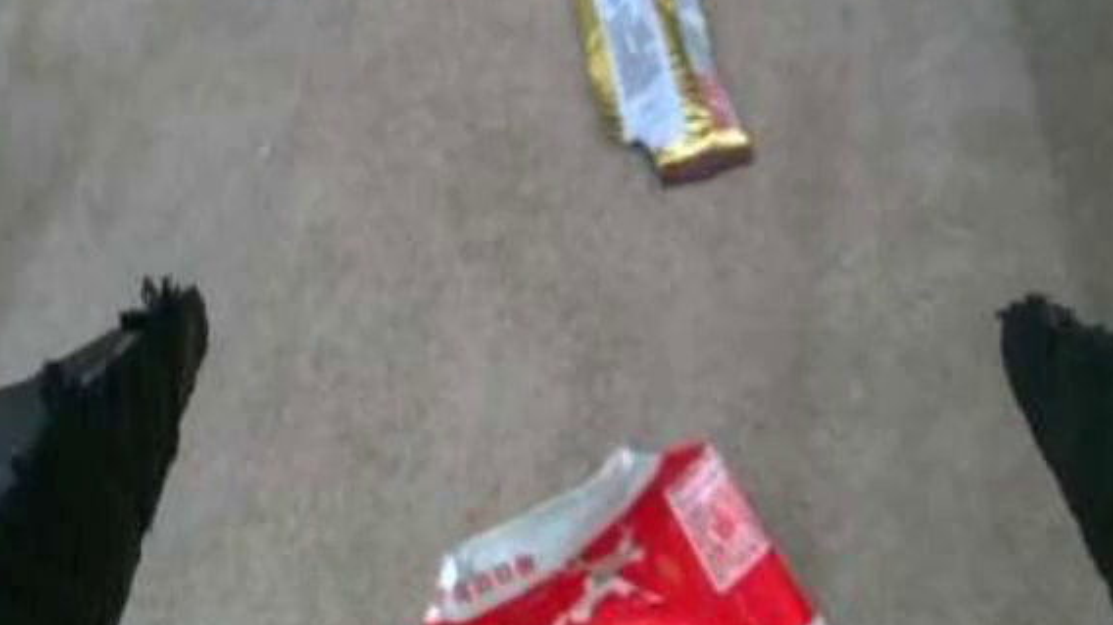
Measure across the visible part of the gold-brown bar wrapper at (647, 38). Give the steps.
Real span ≈ 7.1 cm
Edges: (584, 61), (704, 19)
Span in pixels = sqrt((704 - 584)^2 + (61 - 19)^2) = 127 px
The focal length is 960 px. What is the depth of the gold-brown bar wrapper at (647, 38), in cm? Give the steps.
Depth = focal length * real span / span in pixels = 960 * 7.1 / 127 = 53.7 cm
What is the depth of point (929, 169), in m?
0.464
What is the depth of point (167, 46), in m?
0.682
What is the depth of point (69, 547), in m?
0.090
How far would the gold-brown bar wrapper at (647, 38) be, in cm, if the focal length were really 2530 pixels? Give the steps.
Depth = focal length * real span / span in pixels = 2530 * 7.1 / 127 = 141.4 cm
